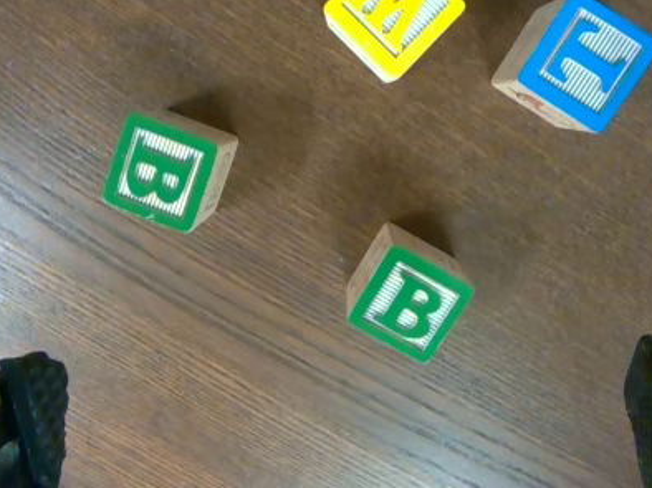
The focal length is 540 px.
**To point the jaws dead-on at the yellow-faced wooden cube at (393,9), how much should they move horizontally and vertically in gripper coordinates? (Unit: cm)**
1.8 cm right / 5.2 cm up

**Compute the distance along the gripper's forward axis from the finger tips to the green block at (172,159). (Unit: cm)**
8.0 cm

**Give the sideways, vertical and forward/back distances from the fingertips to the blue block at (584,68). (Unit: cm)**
7.3 cm right / 3.6 cm up / 8.2 cm forward

